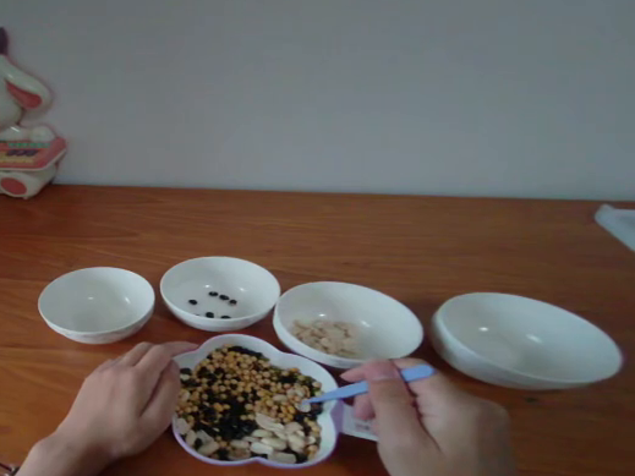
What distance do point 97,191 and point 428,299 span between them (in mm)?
537

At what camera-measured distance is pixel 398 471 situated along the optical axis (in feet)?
0.807

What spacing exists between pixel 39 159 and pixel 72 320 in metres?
0.377

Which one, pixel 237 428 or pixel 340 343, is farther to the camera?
pixel 340 343

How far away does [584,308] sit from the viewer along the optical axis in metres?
0.550

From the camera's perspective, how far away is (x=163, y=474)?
0.782ft

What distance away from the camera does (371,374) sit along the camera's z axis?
0.285 m

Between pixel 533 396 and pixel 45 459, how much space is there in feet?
1.363

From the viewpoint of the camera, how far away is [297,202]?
69.4 cm

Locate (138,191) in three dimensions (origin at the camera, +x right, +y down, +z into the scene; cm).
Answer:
(-29.6, -12.3, 65.6)

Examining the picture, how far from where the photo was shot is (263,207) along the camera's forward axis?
0.663 m

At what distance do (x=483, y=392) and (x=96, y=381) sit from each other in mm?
341

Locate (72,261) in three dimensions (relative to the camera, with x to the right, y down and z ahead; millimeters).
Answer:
(-305, 27, 443)

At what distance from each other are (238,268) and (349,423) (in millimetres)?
213

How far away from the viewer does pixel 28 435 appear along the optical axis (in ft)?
0.745

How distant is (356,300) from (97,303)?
259mm

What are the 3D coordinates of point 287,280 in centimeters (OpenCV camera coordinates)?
(-3.0, 6.4, 49.4)

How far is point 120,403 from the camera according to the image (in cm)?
23.1

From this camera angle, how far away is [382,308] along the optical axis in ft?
1.361
